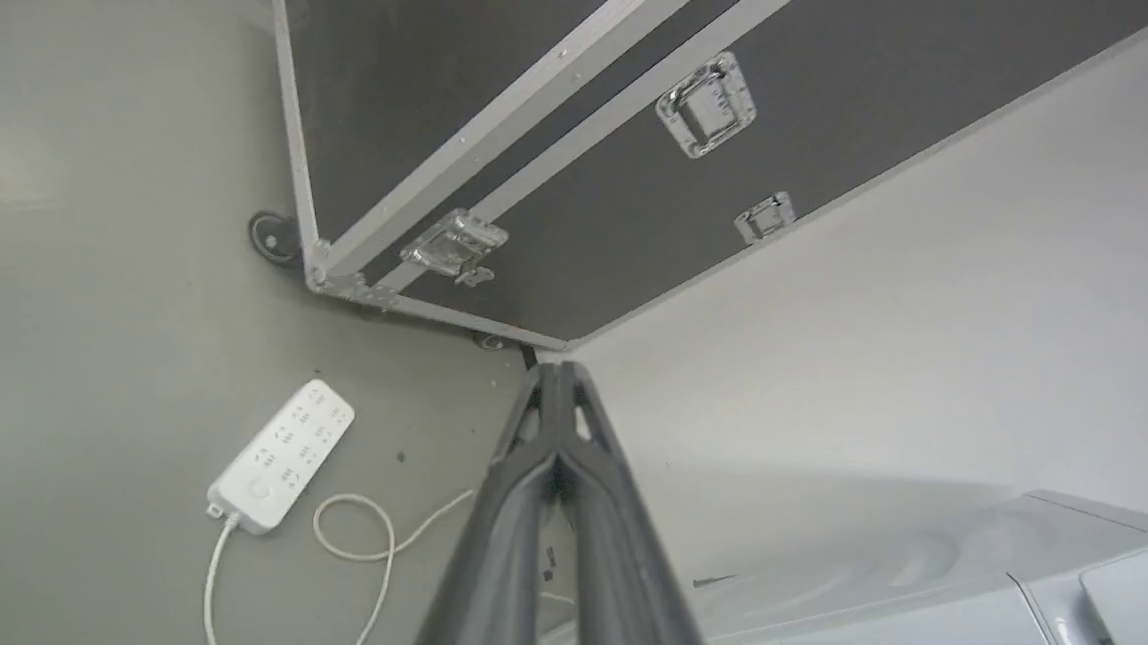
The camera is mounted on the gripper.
Q: An arm moving in from the image's right side grabs the first object it reaches horizontally. Which is it, the metal hinge at (x=460, y=240) or the white power strip at (x=255, y=491)?
A: The metal hinge
Q: Looking through the camera, which side of the metal hinge at (x=460, y=240) does the white power strip at (x=255, y=491) sit on, right or left?
A: Left
